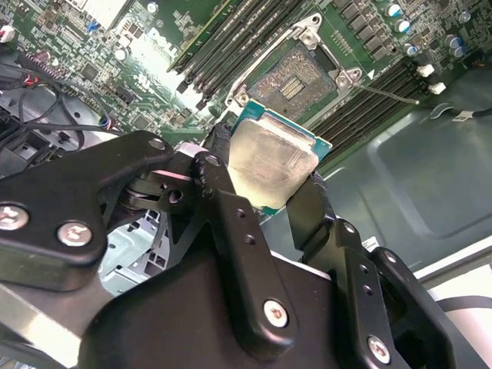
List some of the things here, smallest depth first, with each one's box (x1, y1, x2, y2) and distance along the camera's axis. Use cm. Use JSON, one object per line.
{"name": "black cable", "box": [472, 108, 492, 118], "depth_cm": 21.6}
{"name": "black cable", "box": [5, 128, 29, 151], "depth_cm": 22.3}
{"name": "silver capacitor", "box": [458, 12, 471, 24], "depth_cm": 22.8}
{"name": "black RAM slot", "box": [179, 0, 264, 84], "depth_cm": 23.0}
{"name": "silver capacitor", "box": [444, 35, 463, 49], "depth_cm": 23.4}
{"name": "silver capacitor", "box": [450, 46, 467, 58], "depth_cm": 23.7}
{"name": "silver capacitor", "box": [403, 44, 418, 57], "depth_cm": 23.8}
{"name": "black RAM slot", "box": [194, 0, 282, 91], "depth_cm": 24.0}
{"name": "green motherboard", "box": [0, 0, 492, 144], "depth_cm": 25.5}
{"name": "black RAM slot", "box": [201, 0, 304, 103], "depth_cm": 25.6}
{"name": "metal CPU socket", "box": [248, 44, 337, 121], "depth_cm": 25.7}
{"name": "black cable", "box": [25, 123, 125, 136], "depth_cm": 26.4}
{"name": "black RAM slot", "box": [313, 60, 428, 165], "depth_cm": 27.7}
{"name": "black cable", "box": [59, 98, 85, 151], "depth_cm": 27.9}

